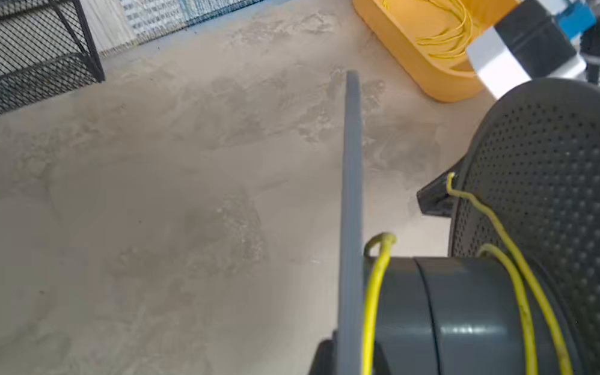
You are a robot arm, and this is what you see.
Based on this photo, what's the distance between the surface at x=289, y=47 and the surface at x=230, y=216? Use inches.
9.0 in
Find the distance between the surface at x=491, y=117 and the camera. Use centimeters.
15.7 cm
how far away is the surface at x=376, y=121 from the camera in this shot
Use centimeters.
47.0 cm
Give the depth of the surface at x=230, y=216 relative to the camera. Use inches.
17.0 in
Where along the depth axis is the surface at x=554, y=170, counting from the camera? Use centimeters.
12.1 cm
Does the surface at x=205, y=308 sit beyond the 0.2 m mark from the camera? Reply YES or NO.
YES
